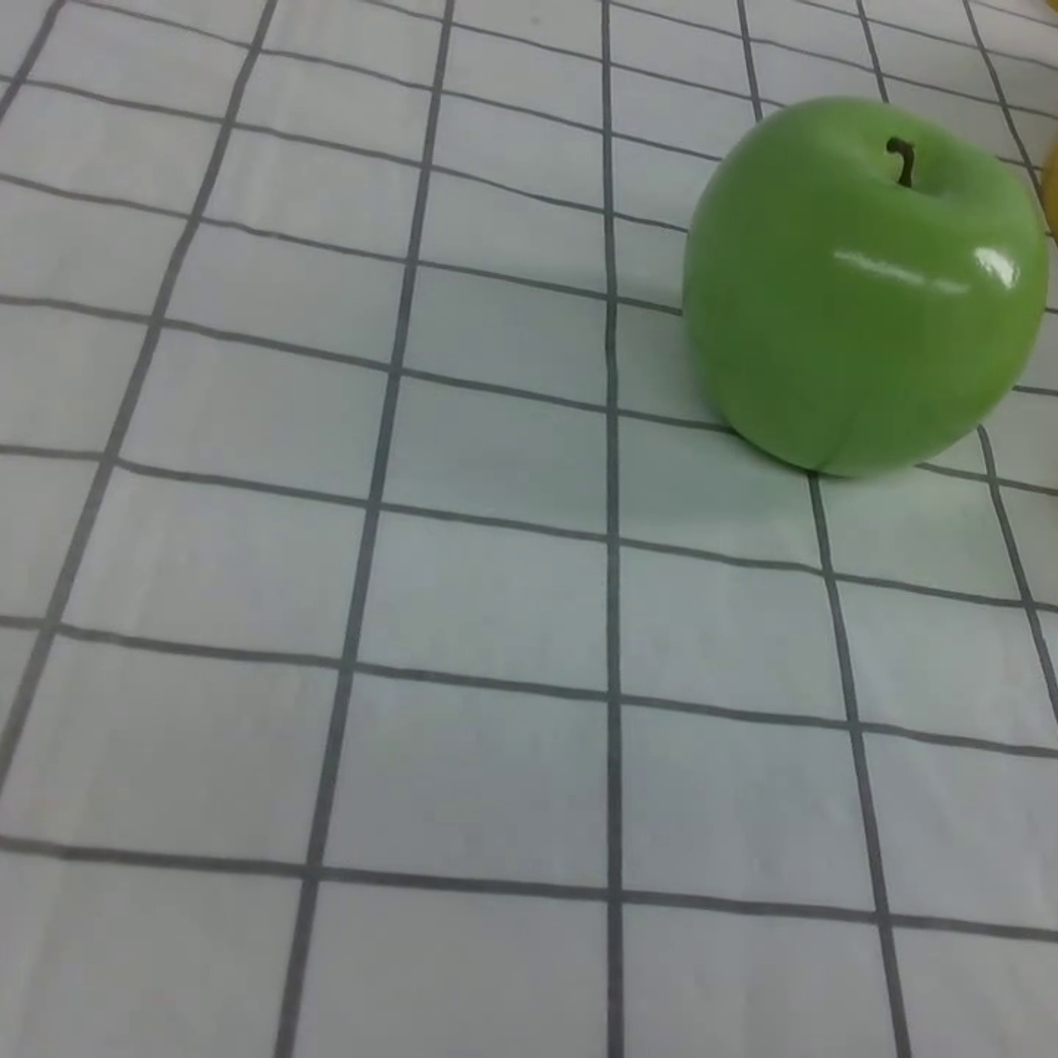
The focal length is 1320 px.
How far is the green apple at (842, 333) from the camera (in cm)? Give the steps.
True span ≈ 7.8 cm
Opposite edges: (794, 463), (922, 120)
Span in the image = sqrt((922 - 794)^2 + (463 - 120)^2) = 366 px
Distance = focal length * true span / span in the image = 1320 * 7.8 / 366 = 28.1 cm
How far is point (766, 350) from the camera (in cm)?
27.6
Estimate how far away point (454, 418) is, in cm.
28.3
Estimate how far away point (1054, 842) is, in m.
0.252
